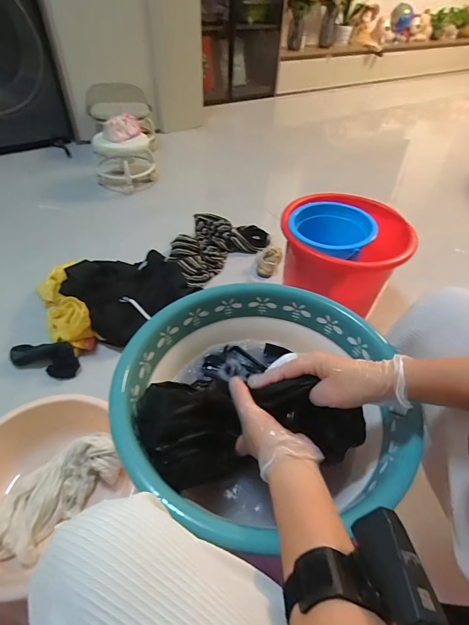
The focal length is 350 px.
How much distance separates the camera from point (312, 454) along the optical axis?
0.353 metres

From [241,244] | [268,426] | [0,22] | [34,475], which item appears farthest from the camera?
[0,22]

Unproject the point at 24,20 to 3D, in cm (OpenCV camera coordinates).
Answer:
(-92.5, -129.2, 154.4)

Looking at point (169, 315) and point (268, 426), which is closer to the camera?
point (268, 426)

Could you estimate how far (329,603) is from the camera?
0.229 metres

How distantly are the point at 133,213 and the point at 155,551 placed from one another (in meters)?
1.740

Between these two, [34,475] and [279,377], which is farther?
[34,475]

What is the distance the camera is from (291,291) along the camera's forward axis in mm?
569

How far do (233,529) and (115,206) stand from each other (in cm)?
172.2

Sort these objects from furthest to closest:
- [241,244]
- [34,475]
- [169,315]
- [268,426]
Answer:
1. [241,244]
2. [34,475]
3. [169,315]
4. [268,426]

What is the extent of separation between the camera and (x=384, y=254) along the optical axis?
3.362ft

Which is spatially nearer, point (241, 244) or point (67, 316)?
point (67, 316)

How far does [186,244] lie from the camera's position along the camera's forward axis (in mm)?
1240

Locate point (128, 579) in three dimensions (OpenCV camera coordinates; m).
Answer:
(-0.074, 0.187, 0.244)

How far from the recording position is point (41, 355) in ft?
2.948

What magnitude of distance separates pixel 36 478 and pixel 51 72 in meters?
1.919

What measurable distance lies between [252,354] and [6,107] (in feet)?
6.431

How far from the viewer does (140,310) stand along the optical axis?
0.984 m

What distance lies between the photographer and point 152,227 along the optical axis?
187.1 centimetres

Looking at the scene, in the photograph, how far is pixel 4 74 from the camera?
165.6 centimetres

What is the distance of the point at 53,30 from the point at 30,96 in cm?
33.3

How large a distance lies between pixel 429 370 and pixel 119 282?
88.5 cm

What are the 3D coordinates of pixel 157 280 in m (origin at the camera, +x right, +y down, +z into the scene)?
(-0.241, -0.101, 1.100)
